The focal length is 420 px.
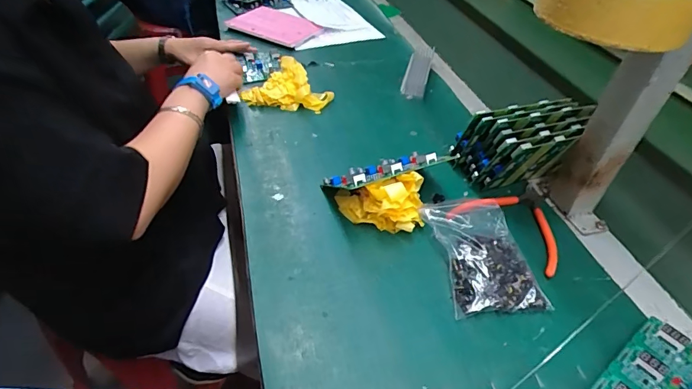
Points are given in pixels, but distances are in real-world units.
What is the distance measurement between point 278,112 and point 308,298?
0.355 m

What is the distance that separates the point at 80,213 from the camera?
46.9 cm

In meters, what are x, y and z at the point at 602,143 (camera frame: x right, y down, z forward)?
(0.286, -0.056, 0.465)

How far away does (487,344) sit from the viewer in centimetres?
40.9

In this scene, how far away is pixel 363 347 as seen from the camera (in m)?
0.399

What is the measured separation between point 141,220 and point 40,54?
0.208 m

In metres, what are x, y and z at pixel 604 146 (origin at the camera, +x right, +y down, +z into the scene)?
(0.287, -0.053, 0.465)

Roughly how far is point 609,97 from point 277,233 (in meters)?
0.395

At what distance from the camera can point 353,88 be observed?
0.747 metres

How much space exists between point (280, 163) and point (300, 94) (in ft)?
0.511

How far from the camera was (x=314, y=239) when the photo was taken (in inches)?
19.24

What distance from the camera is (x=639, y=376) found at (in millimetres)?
377

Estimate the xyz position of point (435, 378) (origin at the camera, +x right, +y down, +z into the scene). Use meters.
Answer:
(0.081, 0.167, 0.380)

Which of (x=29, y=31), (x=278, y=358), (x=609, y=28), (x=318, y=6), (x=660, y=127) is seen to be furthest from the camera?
(x=318, y=6)

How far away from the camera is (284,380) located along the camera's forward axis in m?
0.372

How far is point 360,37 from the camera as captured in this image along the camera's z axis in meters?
0.920

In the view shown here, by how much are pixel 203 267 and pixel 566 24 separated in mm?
557

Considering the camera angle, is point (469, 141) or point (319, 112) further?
point (319, 112)

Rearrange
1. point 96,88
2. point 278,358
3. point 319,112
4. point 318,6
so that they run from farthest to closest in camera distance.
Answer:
point 318,6, point 319,112, point 96,88, point 278,358

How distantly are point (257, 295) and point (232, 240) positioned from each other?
13.73 inches

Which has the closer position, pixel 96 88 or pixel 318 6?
pixel 96 88

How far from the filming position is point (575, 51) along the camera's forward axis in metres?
1.535

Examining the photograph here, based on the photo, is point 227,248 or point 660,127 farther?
point 660,127
